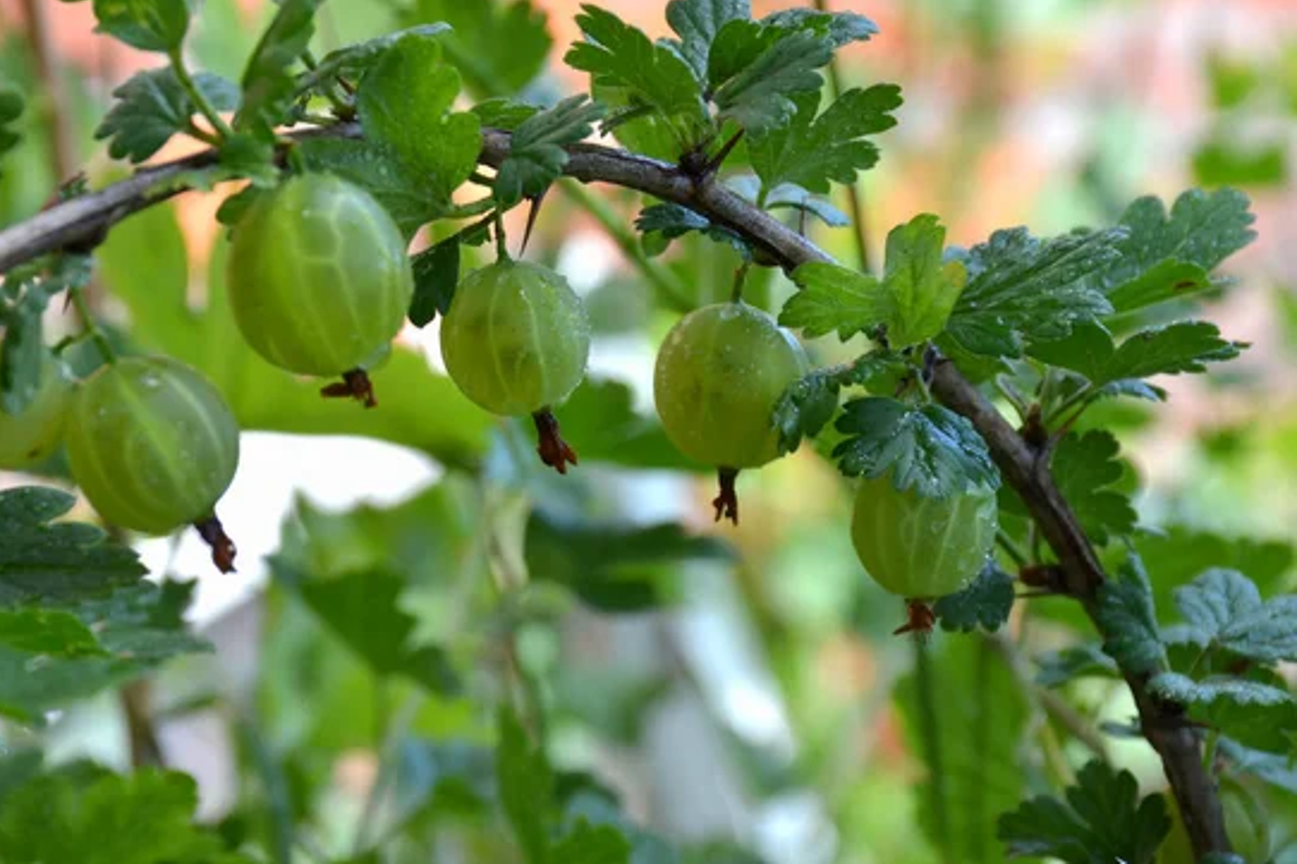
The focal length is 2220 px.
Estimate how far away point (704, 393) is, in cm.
24.0
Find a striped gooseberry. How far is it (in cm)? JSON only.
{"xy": [319, 281], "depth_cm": 21.4}
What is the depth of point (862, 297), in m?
0.23
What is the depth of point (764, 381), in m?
0.24
